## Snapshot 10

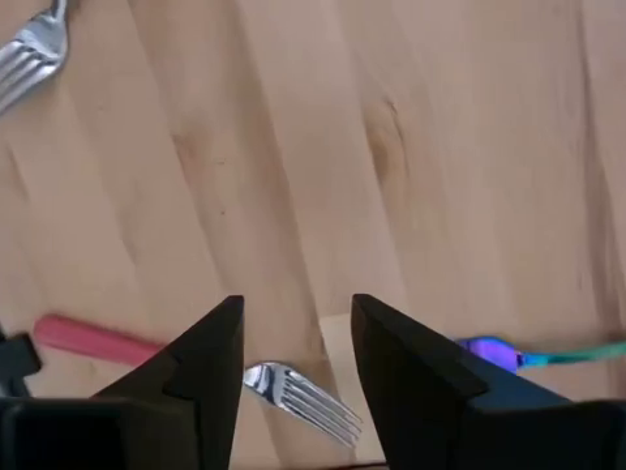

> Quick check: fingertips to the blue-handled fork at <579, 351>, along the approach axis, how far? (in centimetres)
7.0
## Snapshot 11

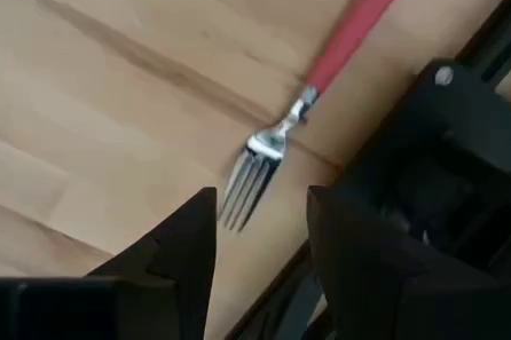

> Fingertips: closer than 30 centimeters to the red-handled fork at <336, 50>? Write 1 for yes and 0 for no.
1
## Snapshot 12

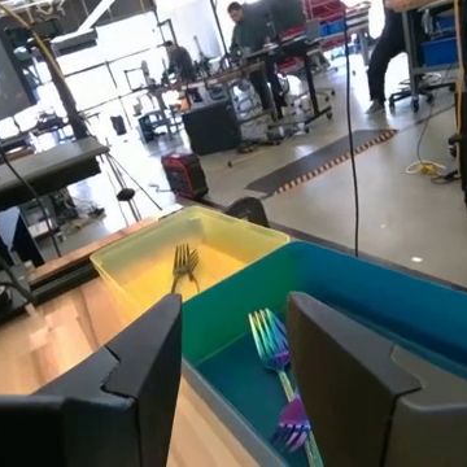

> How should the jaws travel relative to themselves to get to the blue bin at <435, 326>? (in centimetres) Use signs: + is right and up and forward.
+17.8, -13.0, +19.2
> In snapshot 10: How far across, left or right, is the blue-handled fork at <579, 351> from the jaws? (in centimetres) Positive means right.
+13.8
